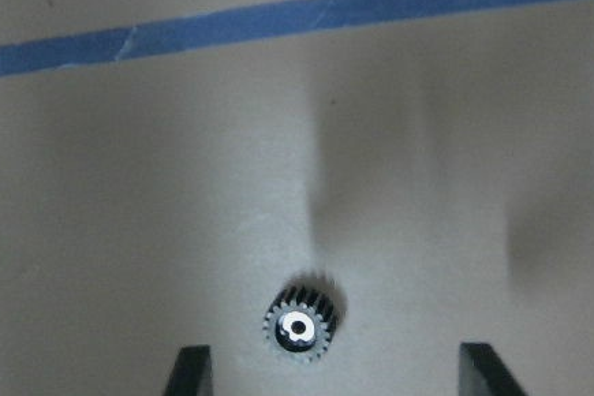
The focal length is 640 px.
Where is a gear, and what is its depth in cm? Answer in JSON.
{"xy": [301, 317], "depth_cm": 19.8}
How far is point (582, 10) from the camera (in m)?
0.165
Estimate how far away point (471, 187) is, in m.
0.181
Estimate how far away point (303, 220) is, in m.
0.195
